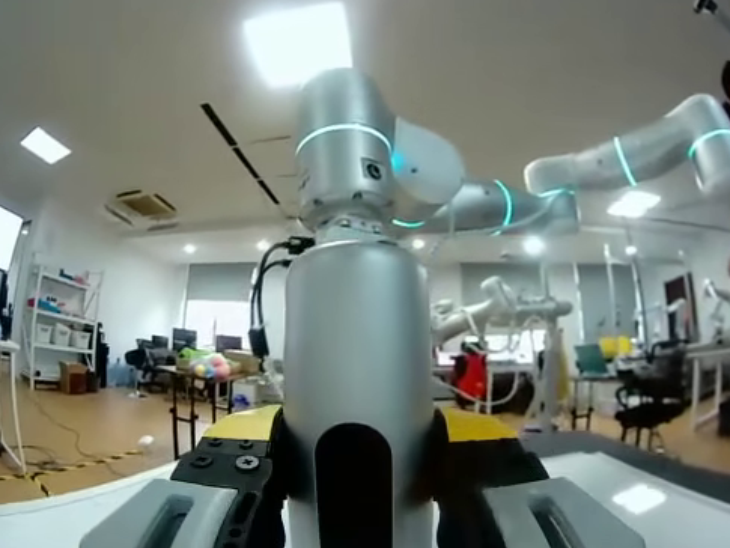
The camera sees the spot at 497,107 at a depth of 2.03 m.
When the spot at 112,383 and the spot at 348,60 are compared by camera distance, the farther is the spot at 112,383.
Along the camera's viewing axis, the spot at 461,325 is 1.41 m out.
